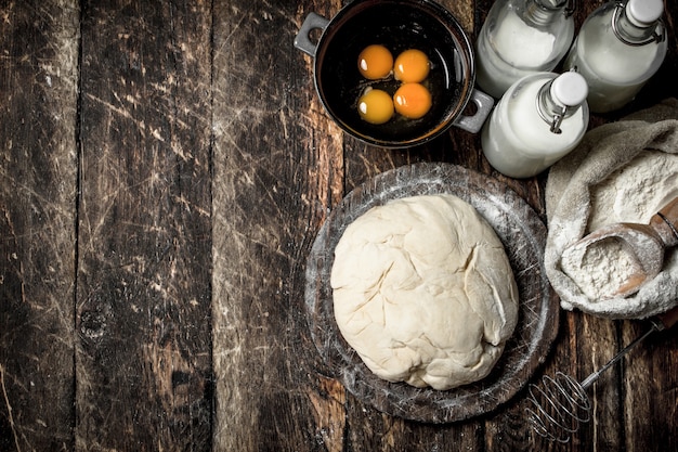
How far does the ball of raw dough @ (424,291) lie from the point of view of this shot, in mm? Tell me briefly.
Depth: 946 millimeters.
Find the distance between the pan handle @ (479,115) and the camera. Use mm. Tell me briefly.
It's roughly 975 millimeters from the lens.
Depth reading at the glass milk bottle @ (536,124), in mm? Tell me briefly.
About 949 millimeters.
How far away does the spot at (442,291) sit from the point where this was shot, in mm? Tell me briefly.
Close to 947 millimeters.
Range to the spot at (663,257), in mm? Tell me briefly.
It's about 967 millimeters away.
Guess how far the spot at (304,198) is from the lens. Use mm. Tell me briefly.
Maybe 1063 millimeters.
What depth does the camera see the spot at (631,338) at, in mm? Tell me briefly.
Estimated at 1054 millimeters.
